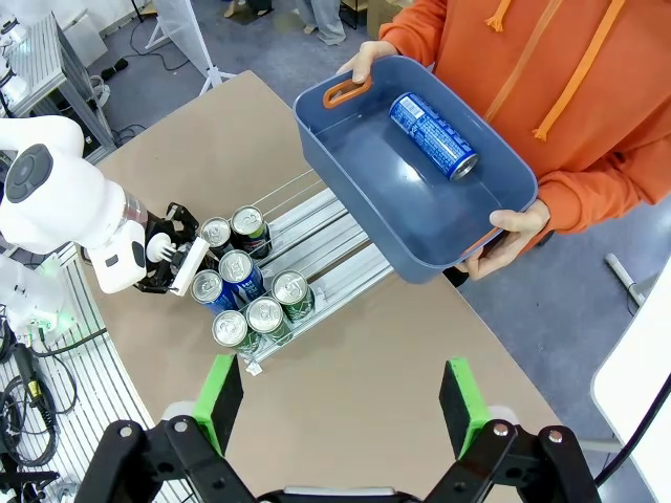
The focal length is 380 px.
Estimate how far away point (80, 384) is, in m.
0.74
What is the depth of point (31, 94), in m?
1.14
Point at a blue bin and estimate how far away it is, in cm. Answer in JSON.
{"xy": [427, 220], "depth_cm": 49.7}
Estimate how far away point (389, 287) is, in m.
0.67
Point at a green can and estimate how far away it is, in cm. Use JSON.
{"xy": [232, 330], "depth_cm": 51.1}
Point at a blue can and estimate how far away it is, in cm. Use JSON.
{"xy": [238, 269], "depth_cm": 54.3}
